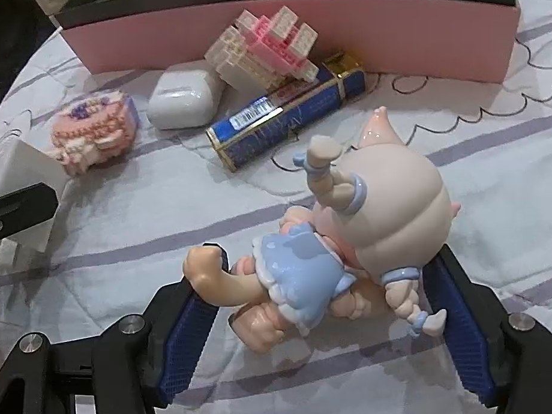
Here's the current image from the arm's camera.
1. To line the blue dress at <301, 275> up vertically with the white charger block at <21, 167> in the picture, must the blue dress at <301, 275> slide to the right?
No
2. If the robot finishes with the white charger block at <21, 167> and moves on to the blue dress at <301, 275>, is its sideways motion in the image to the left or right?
Right
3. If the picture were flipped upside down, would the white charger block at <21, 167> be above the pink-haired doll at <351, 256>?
No
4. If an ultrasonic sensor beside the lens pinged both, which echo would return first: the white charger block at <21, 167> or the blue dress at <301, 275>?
The blue dress
